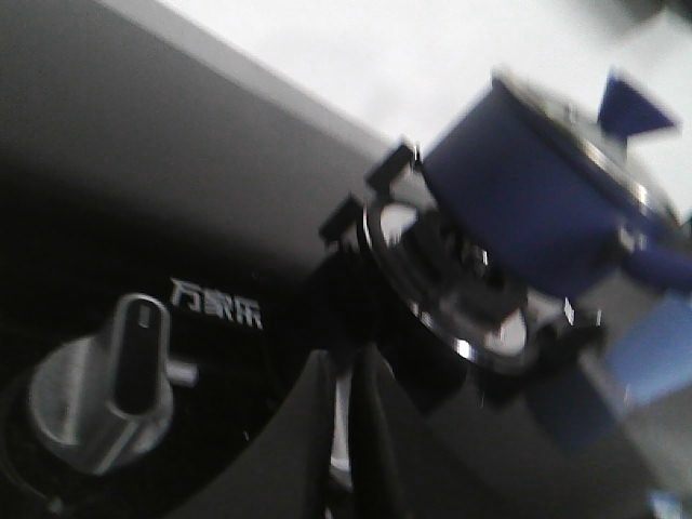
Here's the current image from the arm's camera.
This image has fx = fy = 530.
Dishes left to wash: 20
Q: Of the spot at 241,390 and the point near 519,194, which lies nearer to the camera?
A: The spot at 241,390 is nearer.
Q: Let me know the depth of the spot at 391,409.
A: The spot at 391,409 sits about 0.083 metres away.
Q: Find out if the silver control knob near 107,385 is farther than 0.06 metres from the camera
Return a boolean.
A: true
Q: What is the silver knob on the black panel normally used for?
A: Controlling the stove burner
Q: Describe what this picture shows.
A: A tilted view of a black gas stove with a silver control knob, and a dark blue pot-like object sitting over a burner.
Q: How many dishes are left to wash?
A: There are 20 dishes left to wash.
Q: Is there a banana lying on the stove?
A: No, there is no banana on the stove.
